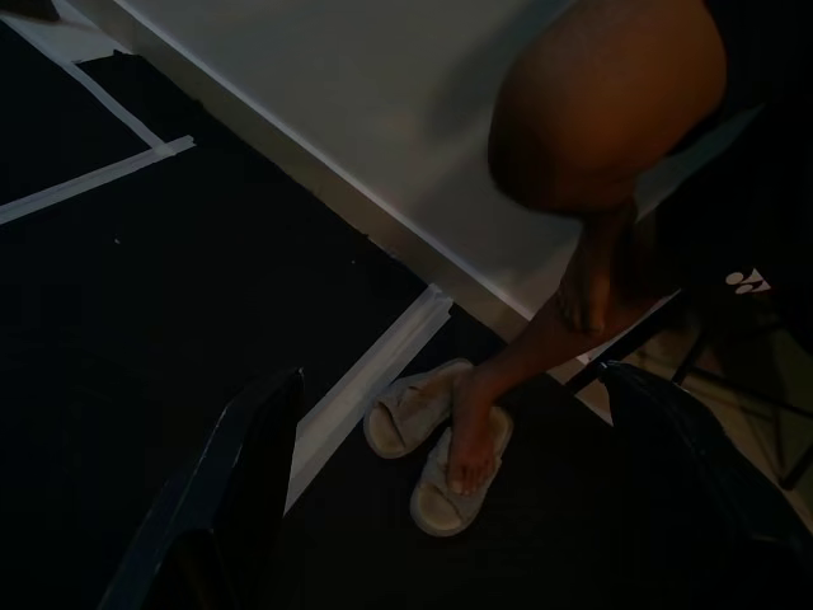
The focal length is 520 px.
Where along the depth axis is the slipper at (x=402, y=418), counting from the camera, in cm? Round it. -> about 92 centimeters
What does the slipper at (x=402, y=418) measure across, in cm? Round it. -> about 11 centimeters
